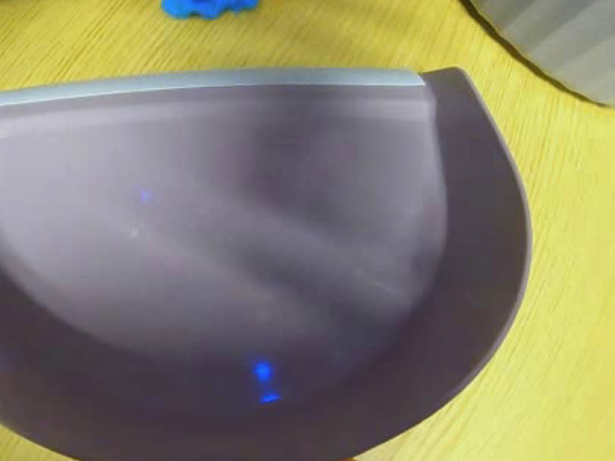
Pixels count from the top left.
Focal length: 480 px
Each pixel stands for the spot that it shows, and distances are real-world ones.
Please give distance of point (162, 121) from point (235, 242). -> ~60 mm
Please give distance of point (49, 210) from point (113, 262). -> ~34 mm
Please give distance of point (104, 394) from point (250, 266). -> ~73 mm
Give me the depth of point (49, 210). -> ~157 mm
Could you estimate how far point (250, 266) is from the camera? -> ~170 mm
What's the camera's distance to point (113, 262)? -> ~160 mm
